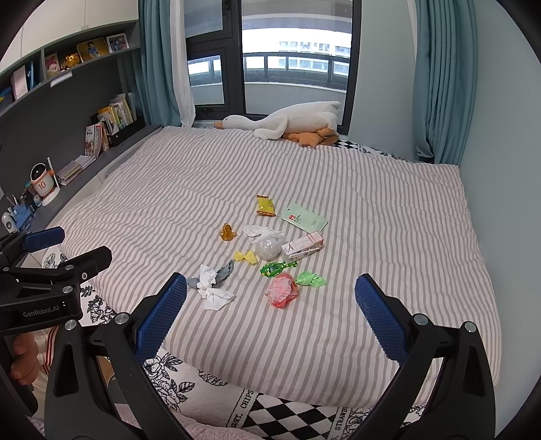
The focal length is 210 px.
Input: How far away from the viewer does the small carton near (303, 246) sit?
Output: Approximately 564mm
Input: the pink wrapper near (281, 290) further from lens than the light green wrapper near (311, 279)
Output: No
Input: What is the Euclidean distance between point (103, 120) and the small carton near (303, 246)?
Output: Approximately 1497mm
Input: Camera-wise, the pale green sachet near (305, 217) or the yellow candy wrapper near (246, 256), which is closer?
Output: The yellow candy wrapper
